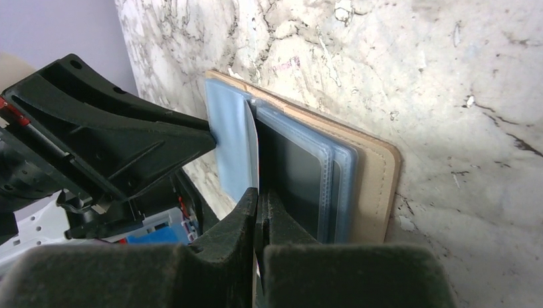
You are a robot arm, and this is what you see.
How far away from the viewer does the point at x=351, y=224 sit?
Roughly 11.6 centimeters
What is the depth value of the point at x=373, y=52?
Roughly 8.8 centimeters
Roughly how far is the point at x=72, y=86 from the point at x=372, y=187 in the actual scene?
Roughly 21.5 centimeters
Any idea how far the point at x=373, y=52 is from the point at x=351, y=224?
Roughly 6.6 centimeters
